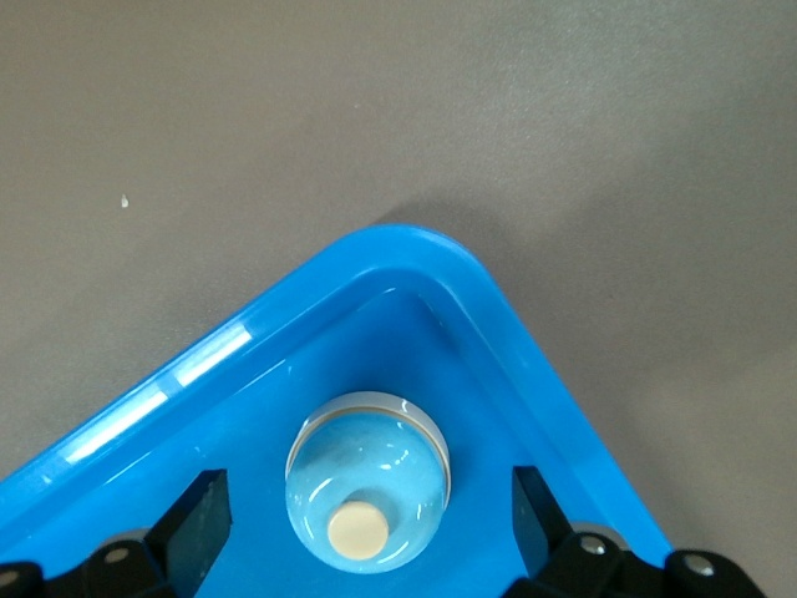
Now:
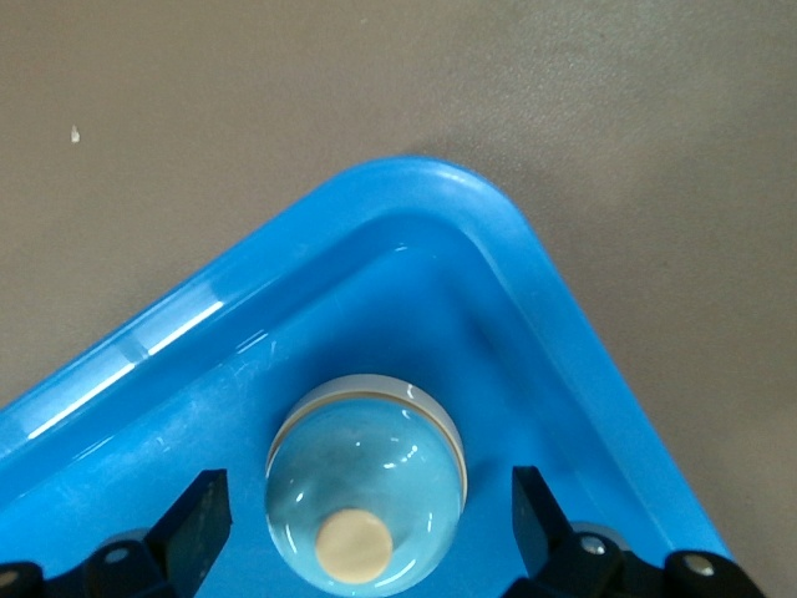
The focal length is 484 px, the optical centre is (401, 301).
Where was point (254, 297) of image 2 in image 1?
[275, 335]
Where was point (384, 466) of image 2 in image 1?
[381, 467]
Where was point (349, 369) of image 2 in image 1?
[352, 387]
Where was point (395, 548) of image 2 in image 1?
[391, 532]
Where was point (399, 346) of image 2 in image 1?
[393, 368]
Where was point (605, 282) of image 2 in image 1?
[562, 311]
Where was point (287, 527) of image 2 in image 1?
[304, 517]
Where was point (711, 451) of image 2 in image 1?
[656, 449]
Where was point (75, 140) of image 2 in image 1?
[124, 205]
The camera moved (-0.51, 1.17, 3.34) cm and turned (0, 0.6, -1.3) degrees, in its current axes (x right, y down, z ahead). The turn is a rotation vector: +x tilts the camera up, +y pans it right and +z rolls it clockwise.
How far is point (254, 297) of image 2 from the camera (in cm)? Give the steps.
Match in image 1: (275, 335)
Lens distortion: small
Corrected for the turn = (275, 335) rotated by (0, -0.6, 1.3) degrees = (269, 332)
Parallax in y = 332 - 297 = 35 px
Pixels from centre = 332 - 301 = 31 px
Depth = (focal length * move down - pixels from centre * move ahead) / parallax = (484 * 1.17 - 31 * 3.34) / 35 = (566.28 - 103.54) / 35 = 462.74 / 35 = 13.2 cm
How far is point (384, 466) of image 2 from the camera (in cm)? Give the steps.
Match in image 1: (381, 467)
Lens distortion: small
Corrected for the turn = (381, 467) rotated by (0, -0.6, 1.3) degrees = (372, 467)
Parallax in x = 372 - 384 = -12 px
Pixels from centre = 372 - 401 = -29 px
Depth = (focal length * move right - pixels from centre * move ahead) / parallax = (484 * (-0.51) - (-29) * 3.34) / (-12) = (-246.84 - (-96.86)) / (-12) = -149.98 / (-12) = 12.5 cm
